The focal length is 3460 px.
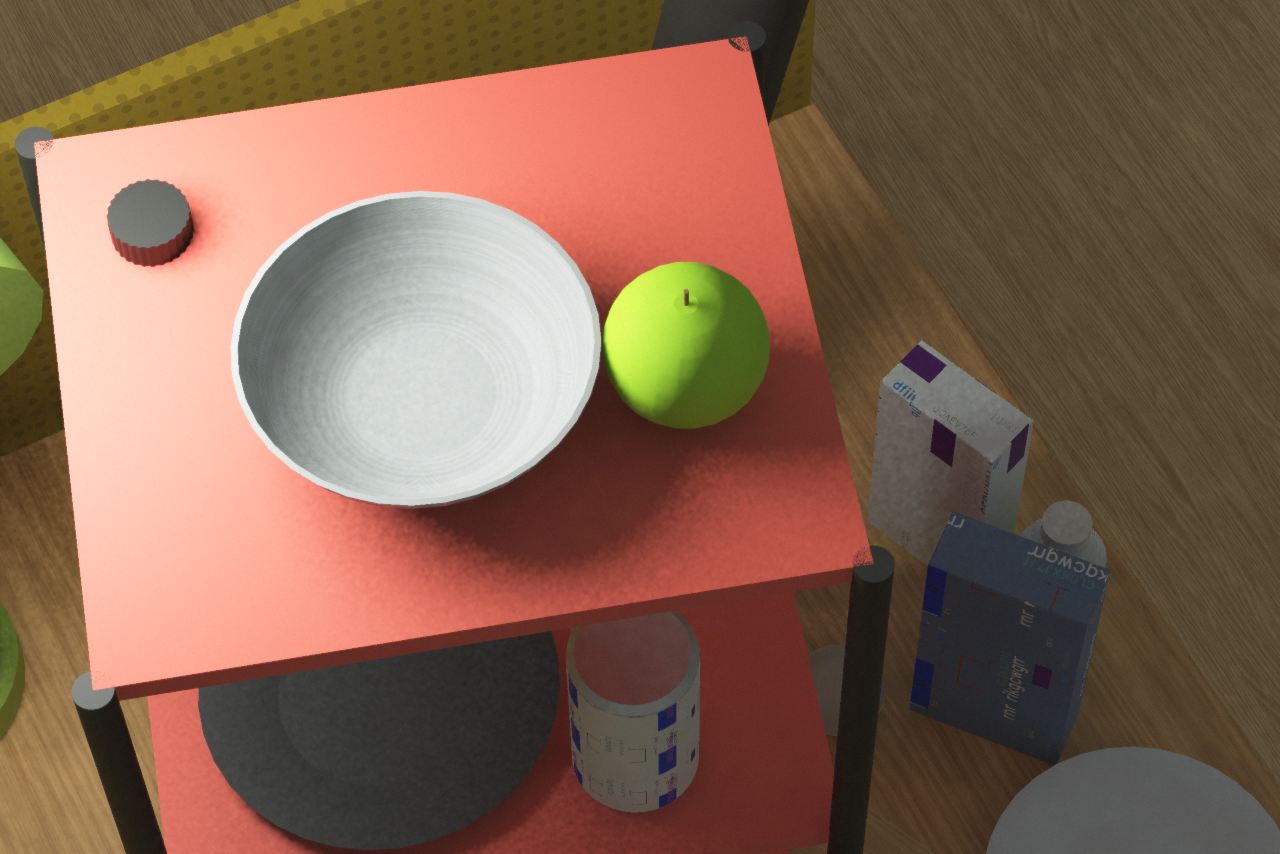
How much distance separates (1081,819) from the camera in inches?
82.95

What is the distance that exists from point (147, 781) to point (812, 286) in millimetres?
553

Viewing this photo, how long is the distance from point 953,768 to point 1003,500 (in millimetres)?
169

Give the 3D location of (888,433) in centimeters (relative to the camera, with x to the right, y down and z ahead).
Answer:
(15.2, 0.4, 211.6)

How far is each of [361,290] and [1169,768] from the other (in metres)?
0.736

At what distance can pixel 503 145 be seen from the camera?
65.26 inches

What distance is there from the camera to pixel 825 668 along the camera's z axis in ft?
6.919

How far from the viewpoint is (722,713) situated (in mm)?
1820

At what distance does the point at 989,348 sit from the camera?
9.954ft

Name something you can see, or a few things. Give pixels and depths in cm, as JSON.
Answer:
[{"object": "bowl", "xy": [415, 349], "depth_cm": 159.5}, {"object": "can", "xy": [634, 709], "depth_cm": 168.8}]

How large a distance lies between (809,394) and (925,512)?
583 millimetres

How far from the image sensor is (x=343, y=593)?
5.035ft

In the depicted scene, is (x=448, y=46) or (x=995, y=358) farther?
(x=995, y=358)

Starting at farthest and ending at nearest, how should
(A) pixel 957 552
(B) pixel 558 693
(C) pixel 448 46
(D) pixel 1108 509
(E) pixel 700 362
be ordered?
(D) pixel 1108 509, (C) pixel 448 46, (A) pixel 957 552, (B) pixel 558 693, (E) pixel 700 362

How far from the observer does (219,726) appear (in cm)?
180.4

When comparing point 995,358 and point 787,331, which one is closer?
point 787,331

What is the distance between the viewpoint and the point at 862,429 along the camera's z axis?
2259 mm

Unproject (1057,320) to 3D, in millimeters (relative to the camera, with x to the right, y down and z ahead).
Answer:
(367, -94, 3048)
